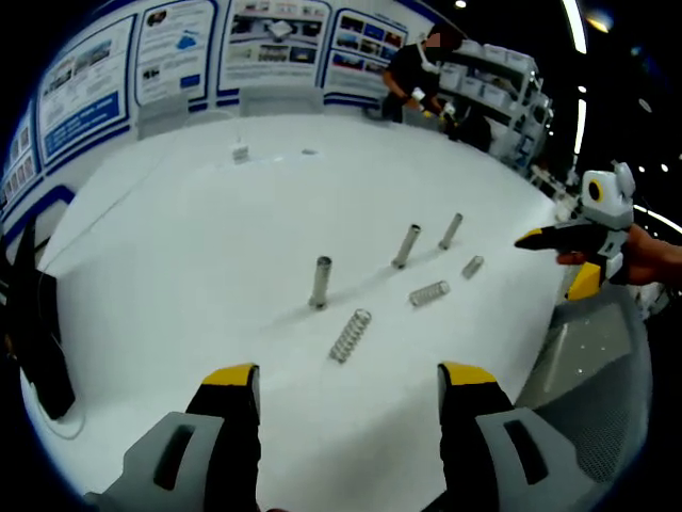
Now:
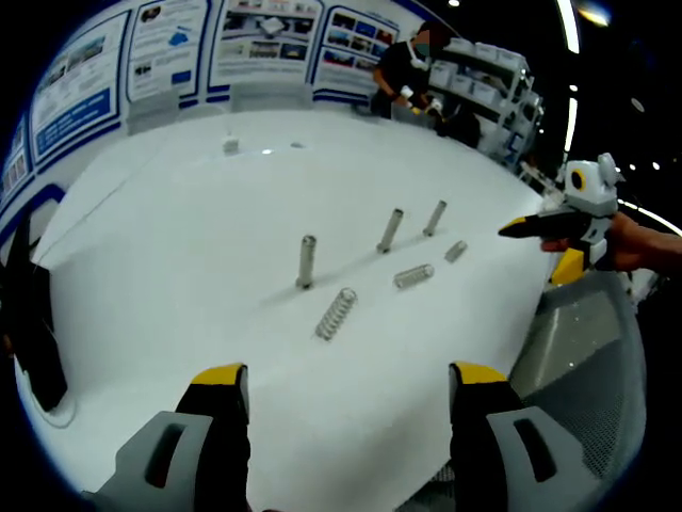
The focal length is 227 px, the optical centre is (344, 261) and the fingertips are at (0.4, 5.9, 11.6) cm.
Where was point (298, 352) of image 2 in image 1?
[312, 373]
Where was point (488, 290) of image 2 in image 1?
[503, 306]
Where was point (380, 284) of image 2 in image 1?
[396, 302]
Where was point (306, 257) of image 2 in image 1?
[321, 278]
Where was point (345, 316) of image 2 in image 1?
[359, 338]
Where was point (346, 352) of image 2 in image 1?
[360, 374]
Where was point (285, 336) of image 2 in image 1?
[298, 358]
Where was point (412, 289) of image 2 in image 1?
[428, 307]
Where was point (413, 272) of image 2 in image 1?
[429, 289]
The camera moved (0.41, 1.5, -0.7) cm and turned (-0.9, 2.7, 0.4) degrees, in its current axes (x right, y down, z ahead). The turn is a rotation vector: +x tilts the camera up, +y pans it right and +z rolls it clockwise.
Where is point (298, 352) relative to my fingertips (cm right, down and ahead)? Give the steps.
Same point in image 1: (312, 373)
Lens distortion: too large to triangulate
Estimated depth ≈ 17.1 cm
Right of the camera ≈ -3.7 cm
Down from the camera ≈ 7.4 cm
Offset = (right, down, depth) - fingertips = (-3.7, 7.4, 17.1) - (0.4, 5.9, 11.6) = (-4.1, 1.5, 5.5) cm
Is that point where the fingertips would close? no
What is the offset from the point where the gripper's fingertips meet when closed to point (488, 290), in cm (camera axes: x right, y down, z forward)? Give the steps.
Same point in image 1: (503, 306)
Lens distortion: too large to triangulate
Estimated depth ≈ 27.3 cm
Right of the camera ≈ 20.5 cm
Down from the camera ≈ 4.2 cm
Offset = (right, down, depth) - fingertips = (20.5, 4.2, 27.3) - (0.4, 5.9, 11.6) = (20.1, -1.7, 15.7) cm
Is that point where the fingertips would close? no
